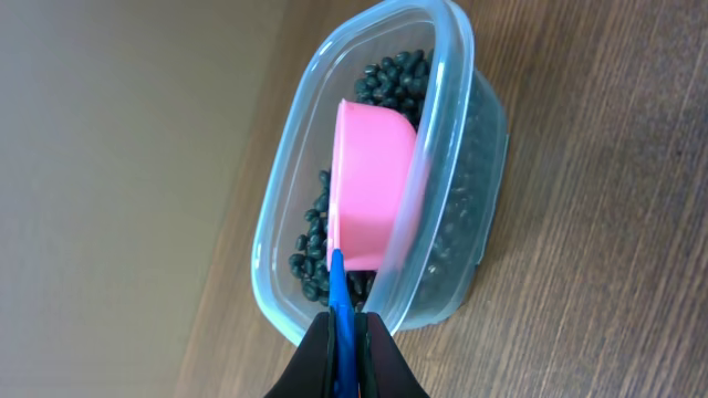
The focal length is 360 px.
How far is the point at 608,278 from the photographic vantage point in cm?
13.4

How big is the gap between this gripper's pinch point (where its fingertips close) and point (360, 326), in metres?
0.01

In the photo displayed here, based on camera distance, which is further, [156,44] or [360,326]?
[156,44]

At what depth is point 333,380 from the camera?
6.9 centimetres

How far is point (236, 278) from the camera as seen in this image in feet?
1.33

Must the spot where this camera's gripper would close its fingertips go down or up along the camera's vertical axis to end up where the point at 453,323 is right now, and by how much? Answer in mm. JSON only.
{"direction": "down", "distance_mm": 28}

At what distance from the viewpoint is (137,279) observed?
44.2 centimetres

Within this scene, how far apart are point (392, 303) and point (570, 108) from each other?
12.2 cm

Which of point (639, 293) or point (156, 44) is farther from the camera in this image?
point (156, 44)

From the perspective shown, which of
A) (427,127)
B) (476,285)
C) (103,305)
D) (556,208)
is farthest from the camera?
(103,305)

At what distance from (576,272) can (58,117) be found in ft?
1.58

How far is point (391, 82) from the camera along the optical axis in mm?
188

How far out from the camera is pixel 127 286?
436 millimetres

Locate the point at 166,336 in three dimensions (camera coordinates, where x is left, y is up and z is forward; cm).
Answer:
(24.1, -18.1, 46.6)

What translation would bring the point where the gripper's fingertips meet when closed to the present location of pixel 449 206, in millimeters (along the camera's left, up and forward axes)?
(-42, 32, 55)

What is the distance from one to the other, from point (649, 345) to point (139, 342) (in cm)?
51.0

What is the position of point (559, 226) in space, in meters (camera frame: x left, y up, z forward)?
(-0.089, -0.012, 0.152)

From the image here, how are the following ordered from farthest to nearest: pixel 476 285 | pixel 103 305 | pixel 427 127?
pixel 103 305
pixel 476 285
pixel 427 127

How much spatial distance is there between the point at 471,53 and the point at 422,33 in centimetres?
4.5

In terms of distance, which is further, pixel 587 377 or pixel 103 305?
pixel 103 305

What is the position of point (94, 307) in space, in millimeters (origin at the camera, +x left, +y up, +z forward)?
(301, -129, 418)

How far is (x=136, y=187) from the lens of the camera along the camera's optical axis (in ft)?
1.41

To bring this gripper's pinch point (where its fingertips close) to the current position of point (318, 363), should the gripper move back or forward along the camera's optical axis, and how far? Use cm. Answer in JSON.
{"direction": "back", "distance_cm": 2.9}

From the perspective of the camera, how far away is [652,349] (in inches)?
4.69

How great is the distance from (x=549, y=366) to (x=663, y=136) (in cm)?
9.8

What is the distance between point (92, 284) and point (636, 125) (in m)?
0.51

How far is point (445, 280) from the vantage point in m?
0.15
